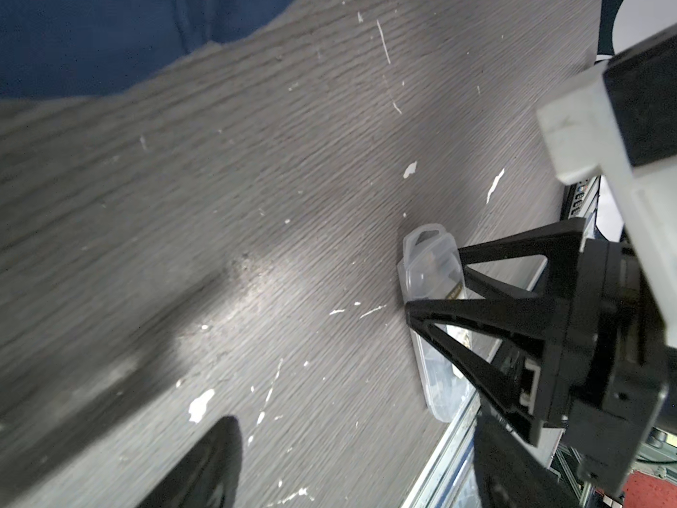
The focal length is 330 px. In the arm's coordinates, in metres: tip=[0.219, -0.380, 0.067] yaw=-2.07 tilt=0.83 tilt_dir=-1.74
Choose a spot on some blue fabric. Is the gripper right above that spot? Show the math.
Blue fabric: pixel (18, 33)
Spot straight below the gripper: (259, 370)
Error right in the picture ≈ -0.052 m
Error up in the picture ≈ 0.096 m
Picture right, in the arm's axes = (cos(yaw), sin(yaw)) = (cos(-2.07), sin(-2.07)) = (-0.479, -0.878)
Picture up, in the arm's axes = (-sin(yaw), cos(yaw)) = (0.878, -0.479)
Move = error right · picture right + error up · picture up = -0.052 · (-0.479, -0.878) + 0.096 · (0.878, -0.479) = (0.109, 0.000) m
Target = tip + move = (0.219, -0.380) + (0.109, 0.000) = (0.328, -0.380) m
Distance to move = √(0.109² + 0.000²) = 0.109 m
Lined up (within 0.02 m)? 0.109 ≥ 0.02, so no
